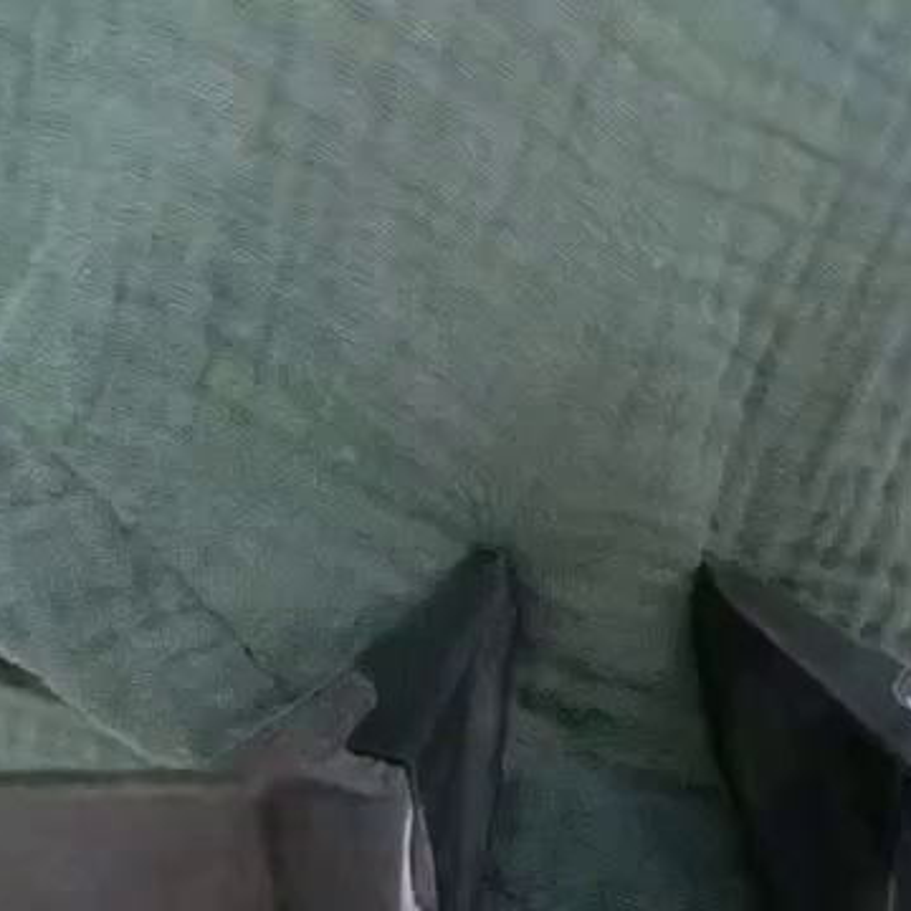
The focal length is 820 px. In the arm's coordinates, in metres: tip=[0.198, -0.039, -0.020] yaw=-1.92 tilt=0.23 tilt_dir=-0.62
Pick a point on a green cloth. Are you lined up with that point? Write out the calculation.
Green cloth: at (244, 299)
Spot straight below the gripper: (598, 608)
Gap right in the picture ≈ -0.046 m
Gap up in the picture ≈ 0.041 m
Picture right, in the arm's axes = (cos(yaw), sin(yaw)) = (cos(-1.92), sin(-1.92)) = (-0.342, -0.940)
Picture up, in the arm's axes = (-sin(yaw), cos(yaw)) = (0.940, -0.342)
Move = gap right · picture right + gap up · picture up = -0.046 · (-0.342, -0.940) + 0.041 · (0.940, -0.342) = (0.054, 0.029) m
New position = tip + move = (0.198, -0.039) + (0.054, 0.029) = (0.252, -0.010) m
Length of the move = √(0.054² + 0.029²) = 0.061 m
Lined up (within 0.02 m)? 0.061 ≥ 0.02, so no
